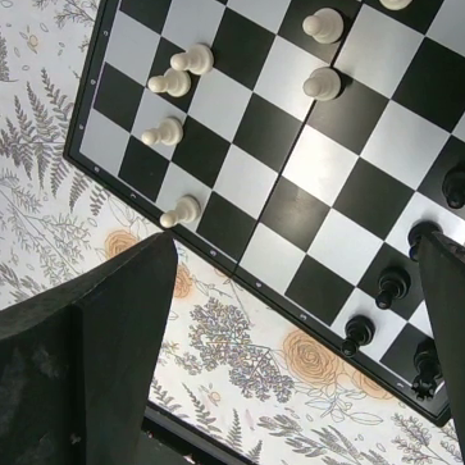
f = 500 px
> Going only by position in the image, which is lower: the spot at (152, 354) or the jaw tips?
the spot at (152, 354)
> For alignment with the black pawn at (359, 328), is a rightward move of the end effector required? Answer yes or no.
yes
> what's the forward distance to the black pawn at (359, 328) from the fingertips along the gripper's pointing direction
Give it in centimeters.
approx. 2.9 centimeters
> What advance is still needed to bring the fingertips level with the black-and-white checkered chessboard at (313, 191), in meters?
approx. 0.083 meters
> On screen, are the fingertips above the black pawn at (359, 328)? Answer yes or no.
yes
